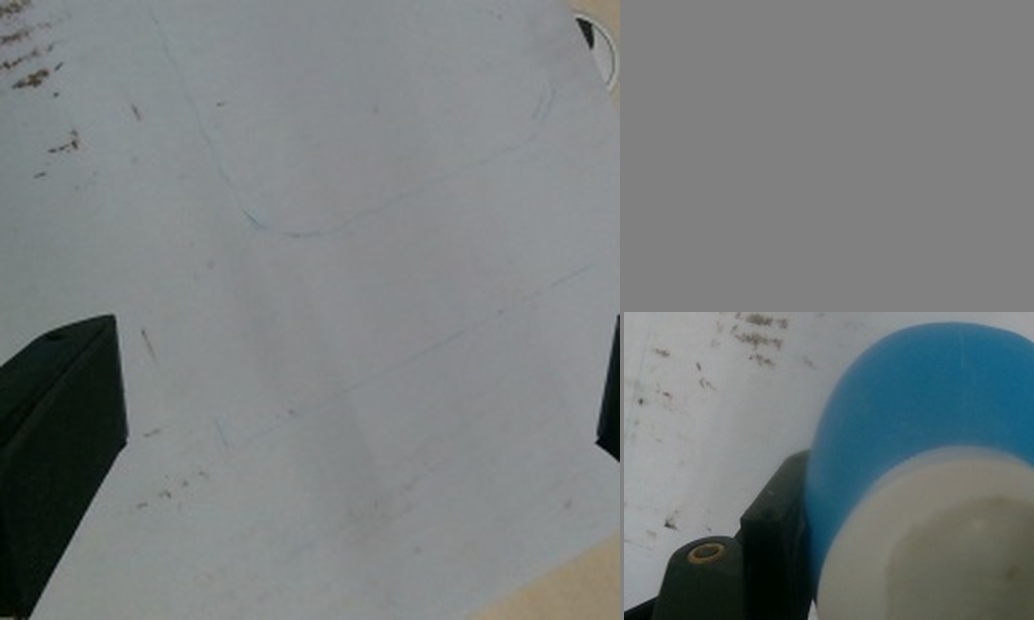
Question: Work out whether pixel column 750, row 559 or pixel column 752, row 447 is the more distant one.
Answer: Pixel column 752, row 447.

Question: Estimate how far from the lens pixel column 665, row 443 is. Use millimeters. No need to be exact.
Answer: Roughly 256 millimeters.

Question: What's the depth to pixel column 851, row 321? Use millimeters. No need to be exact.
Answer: Roughly 218 millimeters.

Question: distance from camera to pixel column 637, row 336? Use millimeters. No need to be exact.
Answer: Roughly 247 millimeters.

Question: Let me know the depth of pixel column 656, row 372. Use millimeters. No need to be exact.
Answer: Roughly 248 millimeters.

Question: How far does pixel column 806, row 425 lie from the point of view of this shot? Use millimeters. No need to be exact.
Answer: Roughly 235 millimeters.

